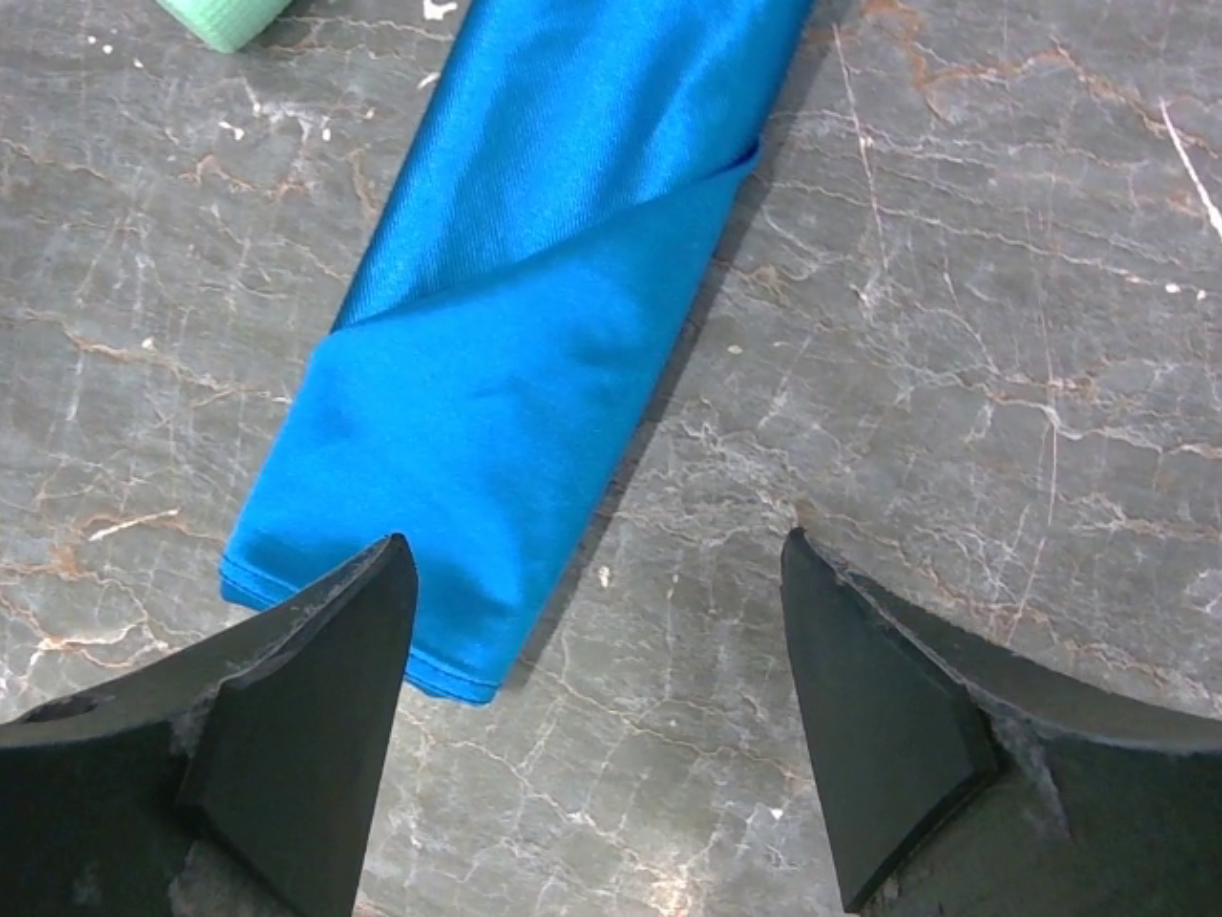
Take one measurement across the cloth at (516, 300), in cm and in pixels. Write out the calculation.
True size ≈ 8.8 cm
Edge pixels: (375, 236), (661, 367)
Size in the image = √((661 − 375)² + (367 − 236)²) = 315 px
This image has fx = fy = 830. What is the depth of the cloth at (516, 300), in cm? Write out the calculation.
Depth = focal length × true size ÷ size in the image = 830 × 8.8 ÷ 315 = 23.2 cm
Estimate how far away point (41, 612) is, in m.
0.271
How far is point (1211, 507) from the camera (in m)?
0.211
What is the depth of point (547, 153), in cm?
22.2
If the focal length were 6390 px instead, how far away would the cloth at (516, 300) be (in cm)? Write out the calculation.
Depth = focal length × true size ÷ size in the image = 6390 × 8.8 ÷ 315 = 178.5 cm
